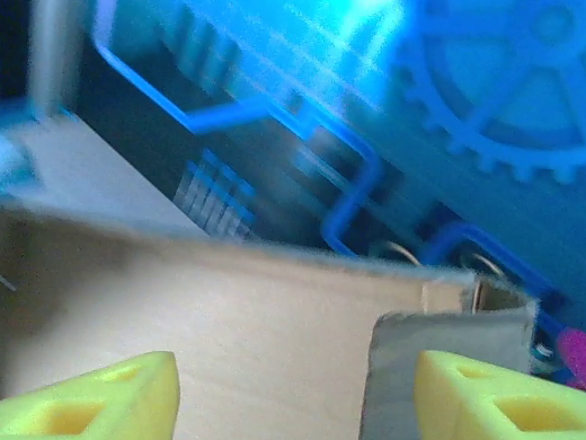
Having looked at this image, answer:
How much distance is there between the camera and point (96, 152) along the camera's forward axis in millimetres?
732

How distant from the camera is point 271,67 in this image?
0.55m

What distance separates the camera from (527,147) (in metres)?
0.43

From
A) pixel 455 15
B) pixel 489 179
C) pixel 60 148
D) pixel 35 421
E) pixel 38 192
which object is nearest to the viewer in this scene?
pixel 35 421

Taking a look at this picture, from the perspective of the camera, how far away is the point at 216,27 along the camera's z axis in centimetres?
56.8

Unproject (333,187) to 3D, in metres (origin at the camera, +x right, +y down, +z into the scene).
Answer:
(0.051, -0.041, 0.567)

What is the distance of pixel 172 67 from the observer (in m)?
0.63

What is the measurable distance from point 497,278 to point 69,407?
504mm

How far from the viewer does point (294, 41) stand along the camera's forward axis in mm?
518

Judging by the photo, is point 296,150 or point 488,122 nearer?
point 488,122

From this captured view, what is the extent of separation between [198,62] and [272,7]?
0.14 meters

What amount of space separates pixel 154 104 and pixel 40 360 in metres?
0.50

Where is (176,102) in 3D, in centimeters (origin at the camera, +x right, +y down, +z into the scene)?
(-17.5, -17.7, 65.6)

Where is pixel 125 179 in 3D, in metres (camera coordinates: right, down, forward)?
(-0.274, -0.066, 0.718)

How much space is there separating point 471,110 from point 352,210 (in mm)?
188

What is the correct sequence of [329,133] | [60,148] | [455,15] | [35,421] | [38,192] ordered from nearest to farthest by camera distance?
1. [35,421]
2. [455,15]
3. [329,133]
4. [38,192]
5. [60,148]

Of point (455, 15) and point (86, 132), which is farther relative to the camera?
point (86, 132)

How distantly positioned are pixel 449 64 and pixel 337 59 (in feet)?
0.41

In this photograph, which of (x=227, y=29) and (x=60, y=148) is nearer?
(x=227, y=29)

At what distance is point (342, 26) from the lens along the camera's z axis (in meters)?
0.48

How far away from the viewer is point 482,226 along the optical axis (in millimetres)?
484

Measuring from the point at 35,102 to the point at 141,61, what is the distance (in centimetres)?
25.5

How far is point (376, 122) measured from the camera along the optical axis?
19.81 inches
